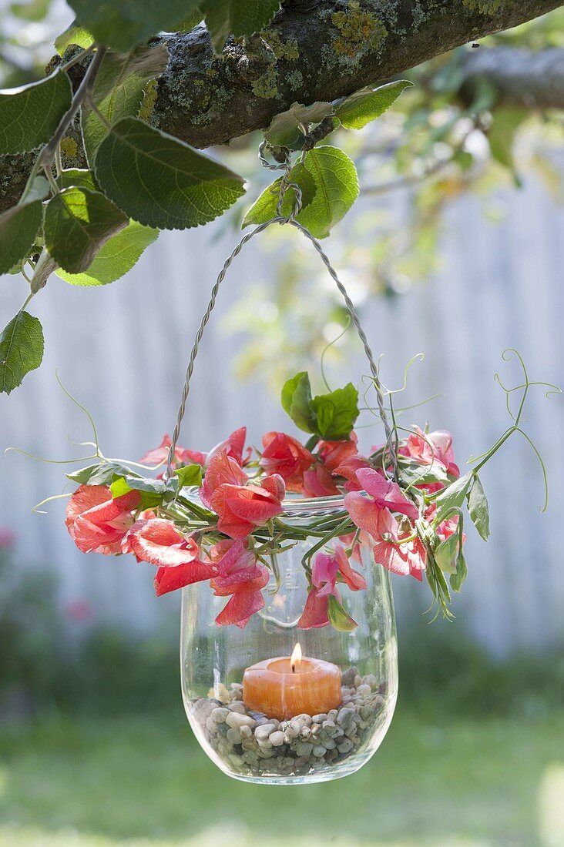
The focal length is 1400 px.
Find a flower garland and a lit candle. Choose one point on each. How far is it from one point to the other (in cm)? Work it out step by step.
Flower garland: at (253, 493), depth ≈ 57.5 cm
Lit candle: at (292, 686), depth ≈ 61.4 cm
Offset in the image plane ≈ 8.8 cm
Depth offset = 61.4 - 57.5 = 3.9 cm
Distance = sqrt(offset in the image plane^2 + depth offset^2) = sqrt(8.8^2 + 3.9^2) = 9.6 cm
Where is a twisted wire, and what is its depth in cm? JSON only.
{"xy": [333, 274], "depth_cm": 63.7}
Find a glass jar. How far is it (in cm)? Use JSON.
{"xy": [275, 641], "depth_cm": 62.3}
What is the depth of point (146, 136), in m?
0.457
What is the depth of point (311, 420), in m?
0.687
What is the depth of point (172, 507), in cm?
60.3
